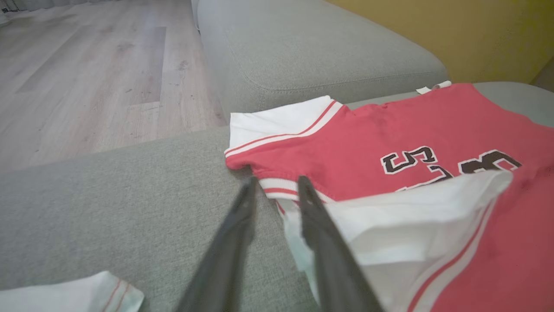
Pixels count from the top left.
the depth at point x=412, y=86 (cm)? 49 cm
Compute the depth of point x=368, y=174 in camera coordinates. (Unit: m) 0.20 m
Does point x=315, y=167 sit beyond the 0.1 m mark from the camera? yep
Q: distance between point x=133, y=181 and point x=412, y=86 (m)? 0.58 m
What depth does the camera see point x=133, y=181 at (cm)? 20 cm
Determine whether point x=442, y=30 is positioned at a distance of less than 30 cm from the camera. nope
